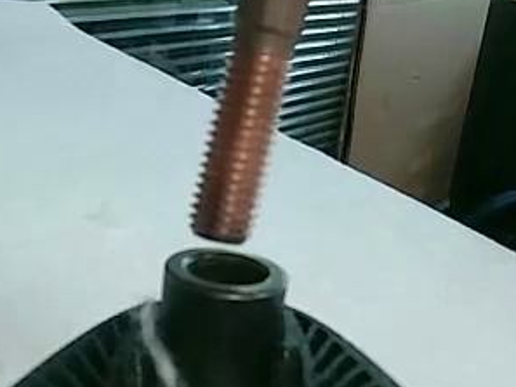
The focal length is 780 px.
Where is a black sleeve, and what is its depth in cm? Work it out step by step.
Location: (218, 373)
Endpoints: (145, 369), (278, 384)
Apparent size = √((278 - 145)² + (384 - 369)²) = 134 px
Physical size ≈ 2.2 cm
Distance from the camera = focal length × physical size / apparent size = 780 × 2.2 / 134 = 12.8 cm
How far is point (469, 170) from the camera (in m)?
1.912
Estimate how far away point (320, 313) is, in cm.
40.2
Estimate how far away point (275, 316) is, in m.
0.129
